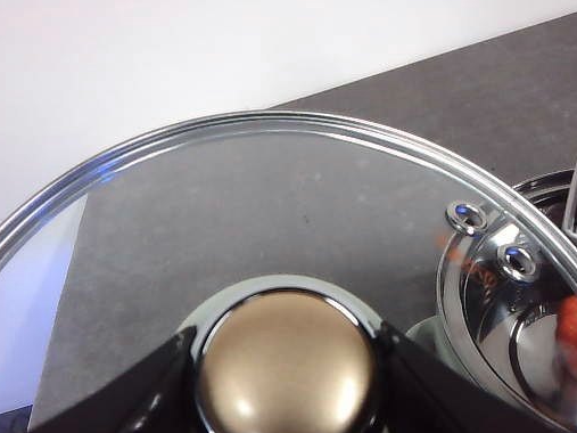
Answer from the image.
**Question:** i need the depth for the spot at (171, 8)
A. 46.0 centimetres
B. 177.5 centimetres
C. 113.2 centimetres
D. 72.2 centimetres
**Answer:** D

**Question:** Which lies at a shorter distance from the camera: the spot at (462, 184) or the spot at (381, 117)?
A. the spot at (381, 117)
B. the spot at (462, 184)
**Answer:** B

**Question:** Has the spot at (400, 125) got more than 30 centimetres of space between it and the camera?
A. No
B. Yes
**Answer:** B

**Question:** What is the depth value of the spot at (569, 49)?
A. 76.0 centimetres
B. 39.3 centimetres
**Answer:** A

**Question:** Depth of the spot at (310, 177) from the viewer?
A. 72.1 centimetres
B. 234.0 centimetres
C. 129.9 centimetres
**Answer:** A

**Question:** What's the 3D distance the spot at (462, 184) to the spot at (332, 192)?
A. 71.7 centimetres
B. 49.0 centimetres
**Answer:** B

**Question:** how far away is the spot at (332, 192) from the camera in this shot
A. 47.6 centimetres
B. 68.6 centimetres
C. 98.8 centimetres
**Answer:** B

